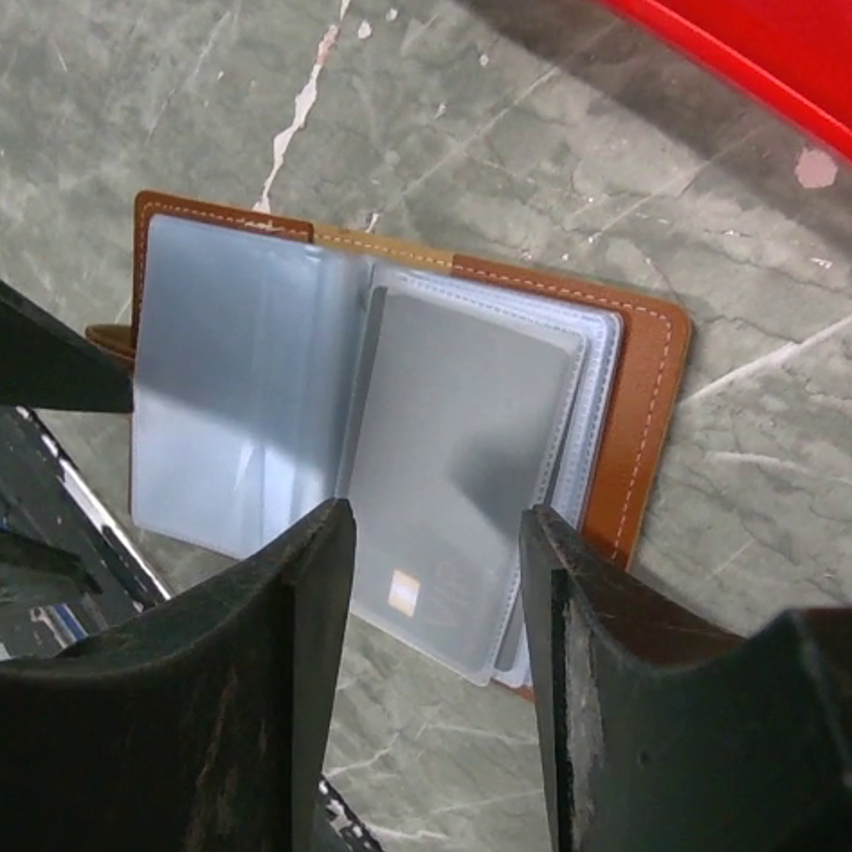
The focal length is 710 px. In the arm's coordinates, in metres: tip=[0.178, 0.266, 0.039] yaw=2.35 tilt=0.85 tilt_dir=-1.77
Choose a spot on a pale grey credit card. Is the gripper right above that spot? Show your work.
Pale grey credit card: at (460, 460)
Where the gripper would land: (495, 485)
Error right in the picture ≈ -0.010 m
Error up in the picture ≈ 0.004 m
Picture right, in the arm's axes = (cos(yaw), sin(yaw)) = (cos(2.35), sin(2.35)) = (-0.703, 0.711)
Picture up, in the arm's axes = (-sin(yaw), cos(yaw)) = (-0.711, -0.703)
Move = error right * picture right + error up * picture up = -0.010 * (-0.703, 0.711) + 0.004 * (-0.711, -0.703) = (0.004, -0.010) m
Goal = tip + move = (0.178, 0.266) + (0.004, -0.010) = (0.182, 0.256) m
Length of the move = sqrt(0.004^2 + (-0.010)^2) = 0.011 m
Lined up (within 0.02 m)? 0.011 < 0.02, so yes
